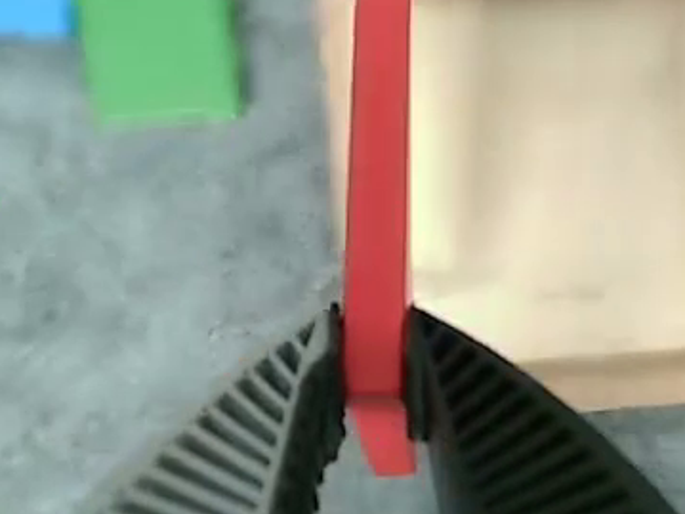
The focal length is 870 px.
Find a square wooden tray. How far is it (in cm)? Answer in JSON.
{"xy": [611, 90], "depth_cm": 20.5}
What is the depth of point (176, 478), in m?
0.087
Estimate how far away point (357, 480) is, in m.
0.235
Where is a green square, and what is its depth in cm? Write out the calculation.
Pixel: (157, 33)
Edge pixels: (84, 51), (235, 41)
Span in the image = sqrt((235 - 84)^2 + (51 - 41)^2) = 151 px
Physical span: about 3.4 cm
Distance from the camera = focal length * physical span / span in the image = 870 * 3.4 / 151 = 19.6 cm
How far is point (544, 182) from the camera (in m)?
0.211
